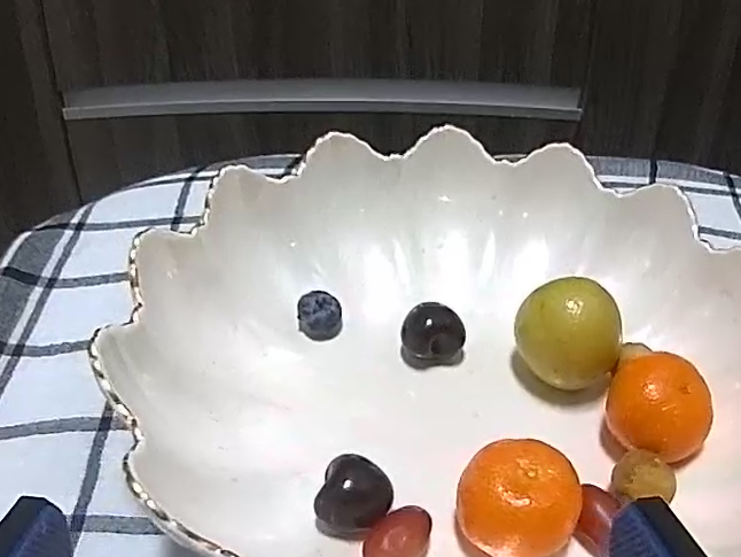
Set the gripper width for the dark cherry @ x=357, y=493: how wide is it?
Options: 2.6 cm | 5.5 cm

2.6 cm

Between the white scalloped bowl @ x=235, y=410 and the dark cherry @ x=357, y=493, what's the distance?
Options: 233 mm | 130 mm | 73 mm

73 mm

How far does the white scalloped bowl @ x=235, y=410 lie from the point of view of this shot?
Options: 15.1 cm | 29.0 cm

29.0 cm

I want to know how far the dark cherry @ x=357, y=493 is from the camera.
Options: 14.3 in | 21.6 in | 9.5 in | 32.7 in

9.5 in

